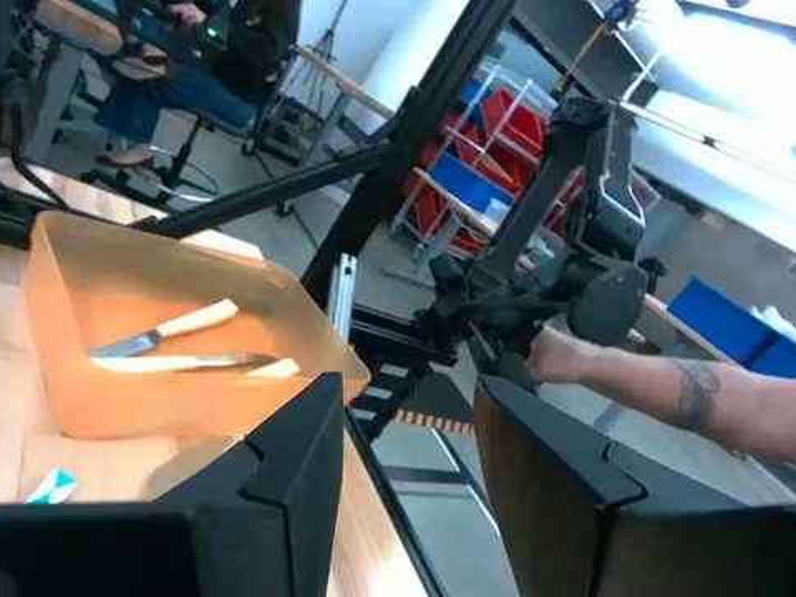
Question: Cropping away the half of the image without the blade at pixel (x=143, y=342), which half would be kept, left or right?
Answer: left

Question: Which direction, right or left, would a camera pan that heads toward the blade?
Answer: left

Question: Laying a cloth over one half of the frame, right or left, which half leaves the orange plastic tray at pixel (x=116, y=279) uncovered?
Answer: right

